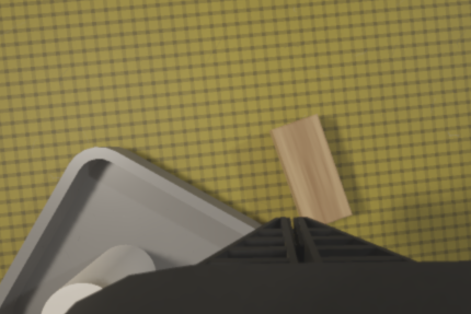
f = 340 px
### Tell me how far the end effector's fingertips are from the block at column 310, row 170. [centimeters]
11.0

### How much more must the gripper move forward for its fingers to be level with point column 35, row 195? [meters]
0.126

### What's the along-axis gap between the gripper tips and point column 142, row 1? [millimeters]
152

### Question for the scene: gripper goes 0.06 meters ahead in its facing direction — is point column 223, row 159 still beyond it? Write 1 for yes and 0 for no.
1

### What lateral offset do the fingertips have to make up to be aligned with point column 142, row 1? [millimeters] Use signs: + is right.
-99

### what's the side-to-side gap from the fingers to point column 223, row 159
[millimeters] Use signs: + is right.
-39

